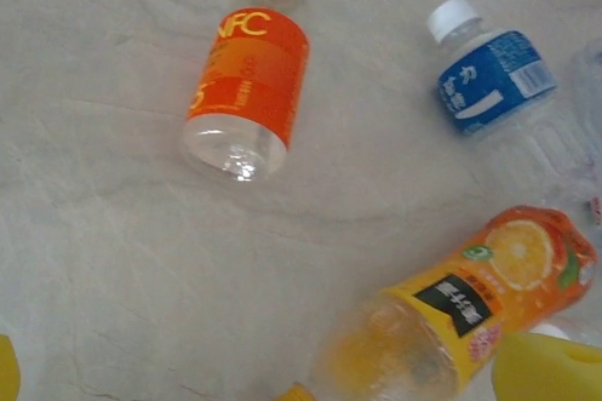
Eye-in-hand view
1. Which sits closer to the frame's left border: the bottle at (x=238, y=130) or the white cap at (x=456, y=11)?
the bottle
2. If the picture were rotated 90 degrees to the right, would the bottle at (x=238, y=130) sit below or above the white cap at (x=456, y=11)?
above
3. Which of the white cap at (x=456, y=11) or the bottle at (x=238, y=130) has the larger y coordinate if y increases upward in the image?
the white cap
